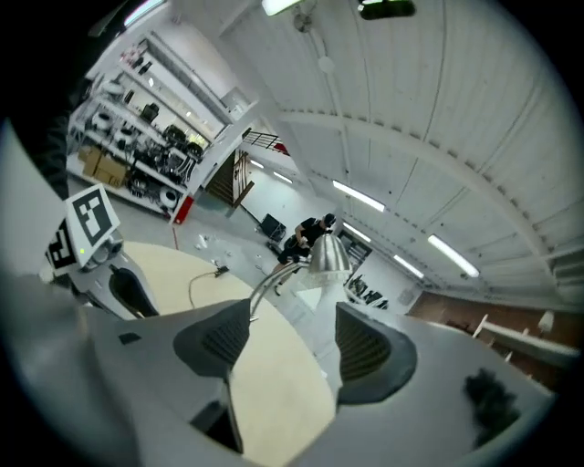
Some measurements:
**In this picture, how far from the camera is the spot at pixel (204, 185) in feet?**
12.9

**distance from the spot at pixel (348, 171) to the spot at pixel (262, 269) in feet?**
9.8

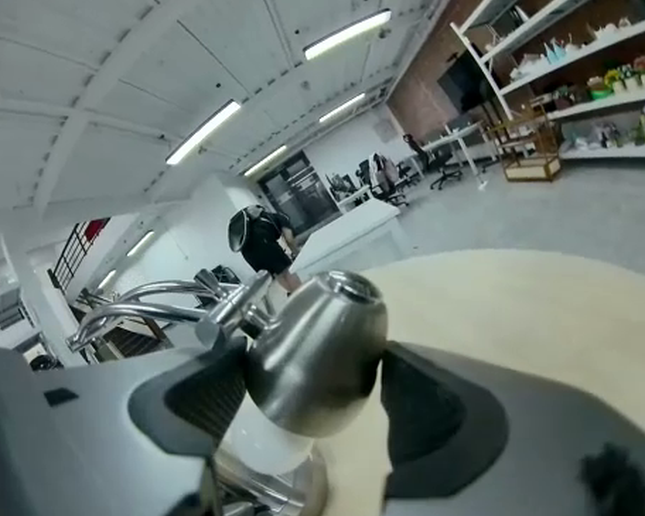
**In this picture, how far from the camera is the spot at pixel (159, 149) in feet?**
8.0

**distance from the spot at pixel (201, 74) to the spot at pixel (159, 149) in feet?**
4.5

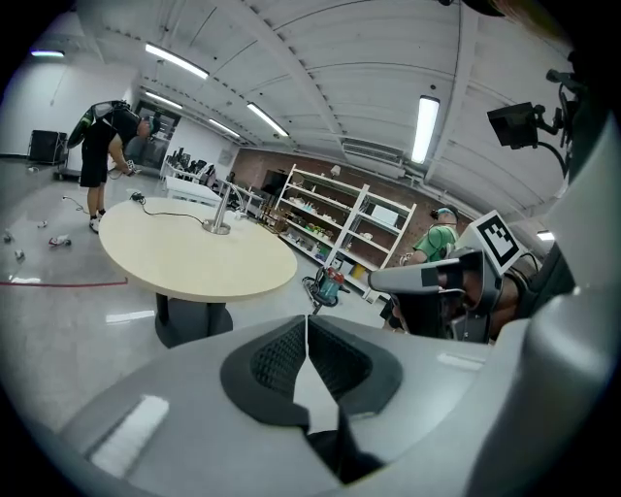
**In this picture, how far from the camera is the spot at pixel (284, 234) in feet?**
12.6

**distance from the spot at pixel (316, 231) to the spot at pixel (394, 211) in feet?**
6.0

